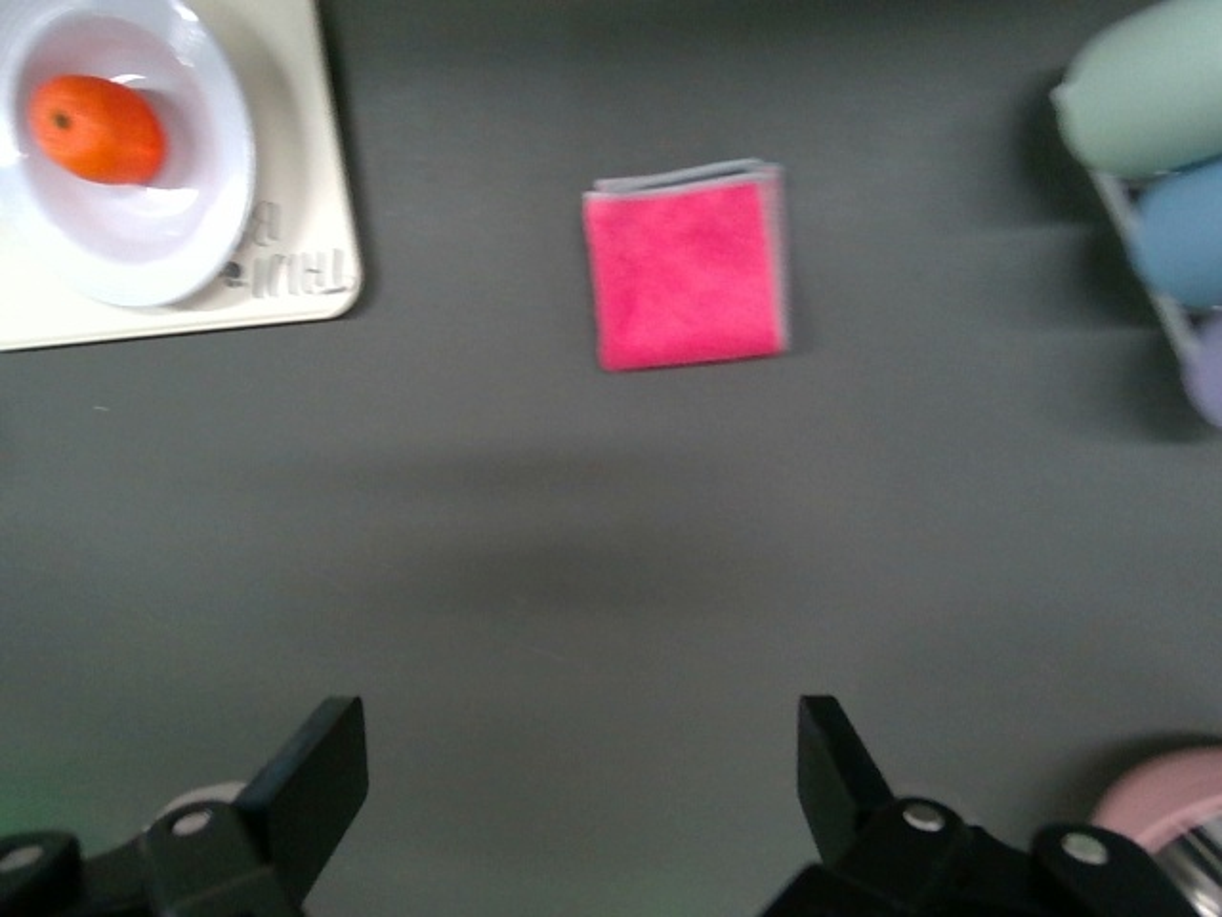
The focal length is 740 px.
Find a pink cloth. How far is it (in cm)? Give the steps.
Pixel: (688, 264)
Endpoints: (590, 275), (785, 255)
Apparent span = √((785 - 590)² + (275 - 255)²) = 196 px
Actual span ≈ 12.4 cm
Depth = focal length × actual span / apparent span = 740 × 12.4 / 196 = 46.8 cm
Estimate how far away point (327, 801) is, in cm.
13.2
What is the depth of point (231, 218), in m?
0.531
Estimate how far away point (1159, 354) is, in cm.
44.5
